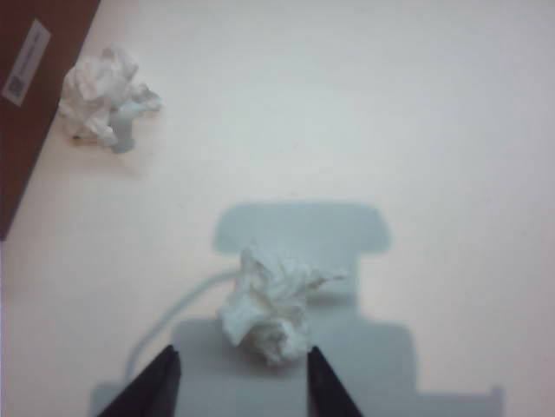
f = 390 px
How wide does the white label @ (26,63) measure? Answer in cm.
1.1
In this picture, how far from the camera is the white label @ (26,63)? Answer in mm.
192
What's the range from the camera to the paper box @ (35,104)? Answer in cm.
20.4
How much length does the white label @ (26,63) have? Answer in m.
0.041
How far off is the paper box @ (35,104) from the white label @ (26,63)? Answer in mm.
21
